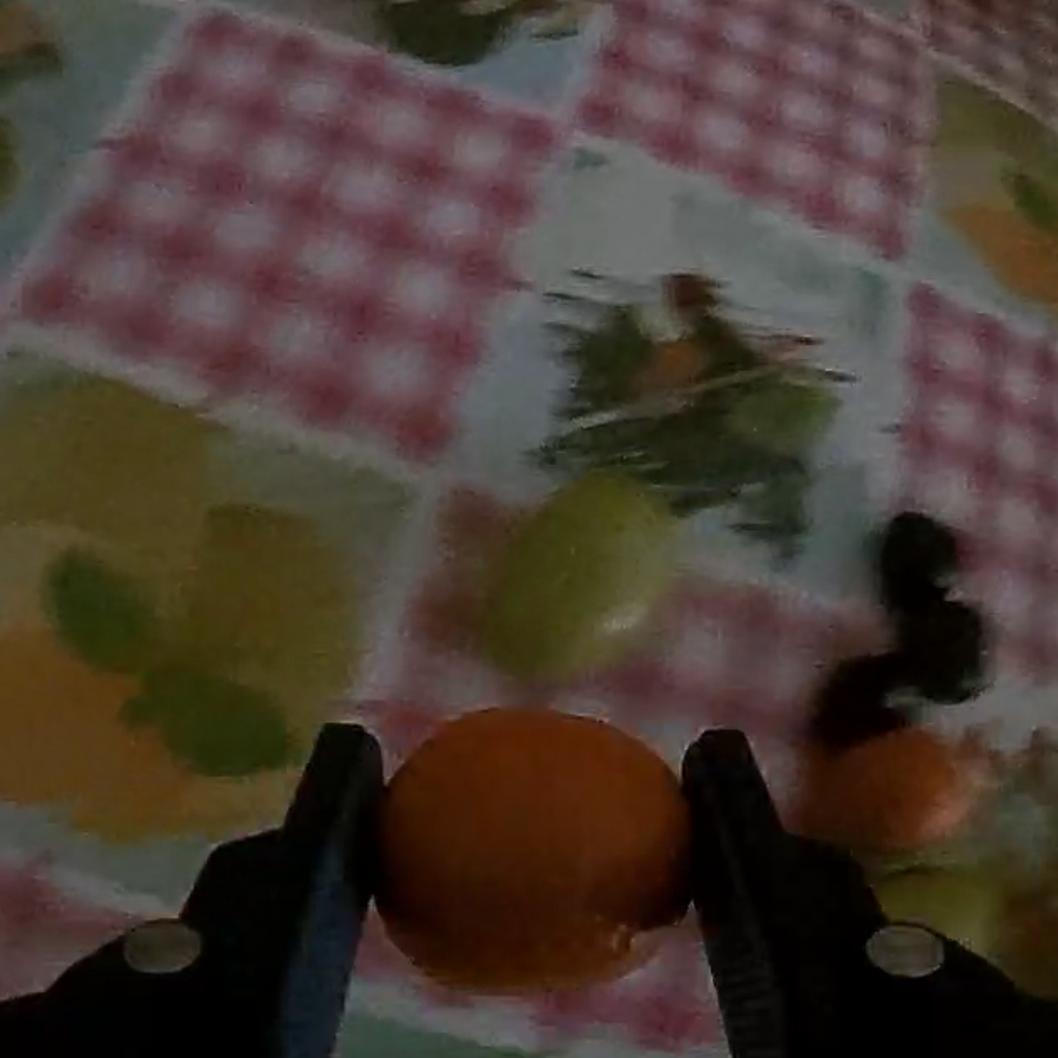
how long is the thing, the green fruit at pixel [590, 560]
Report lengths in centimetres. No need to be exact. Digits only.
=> 5
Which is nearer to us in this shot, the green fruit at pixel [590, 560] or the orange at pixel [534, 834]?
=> orange
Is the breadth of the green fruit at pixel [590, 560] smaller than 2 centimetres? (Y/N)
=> N
